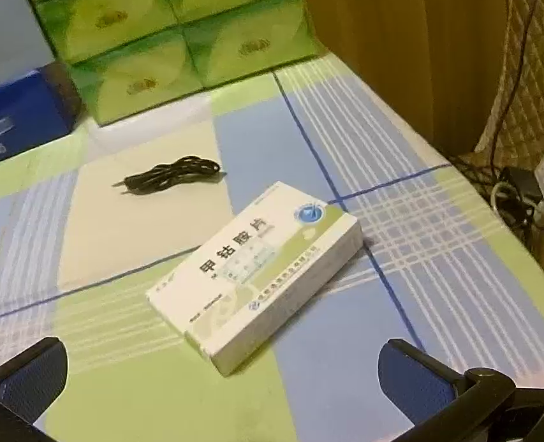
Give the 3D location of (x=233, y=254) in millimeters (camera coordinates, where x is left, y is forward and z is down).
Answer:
(24, 290, 21)

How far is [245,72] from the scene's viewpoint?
507mm

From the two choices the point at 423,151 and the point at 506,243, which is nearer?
the point at 506,243

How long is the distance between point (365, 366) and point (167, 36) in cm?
38.3

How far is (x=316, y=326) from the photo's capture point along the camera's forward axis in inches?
10.59

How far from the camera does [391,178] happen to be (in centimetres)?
34.6

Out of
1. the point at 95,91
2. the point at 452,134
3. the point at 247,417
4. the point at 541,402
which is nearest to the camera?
the point at 541,402

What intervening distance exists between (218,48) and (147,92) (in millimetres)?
93

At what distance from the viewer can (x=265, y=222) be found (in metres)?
0.304

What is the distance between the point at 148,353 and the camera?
0.279 meters

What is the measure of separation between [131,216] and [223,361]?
7.08 inches

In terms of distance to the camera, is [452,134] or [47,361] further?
[452,134]

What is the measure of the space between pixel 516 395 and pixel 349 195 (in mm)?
268

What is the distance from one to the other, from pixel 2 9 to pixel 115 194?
24.7cm

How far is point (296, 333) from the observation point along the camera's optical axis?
10.55 inches

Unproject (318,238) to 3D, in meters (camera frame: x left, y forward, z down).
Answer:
(-0.028, 0.285, 0.010)

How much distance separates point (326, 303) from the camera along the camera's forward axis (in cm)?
28.0

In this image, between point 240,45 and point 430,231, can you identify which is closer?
point 430,231

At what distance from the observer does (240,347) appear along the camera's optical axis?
0.830 feet

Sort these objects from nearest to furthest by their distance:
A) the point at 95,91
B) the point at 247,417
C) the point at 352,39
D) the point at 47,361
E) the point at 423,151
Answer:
1. the point at 47,361
2. the point at 247,417
3. the point at 423,151
4. the point at 95,91
5. the point at 352,39

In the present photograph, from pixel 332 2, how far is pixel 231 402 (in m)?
0.651

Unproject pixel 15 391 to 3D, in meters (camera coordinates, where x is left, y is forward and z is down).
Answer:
(0.057, 0.091, 0.039)

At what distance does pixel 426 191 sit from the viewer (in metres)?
0.330
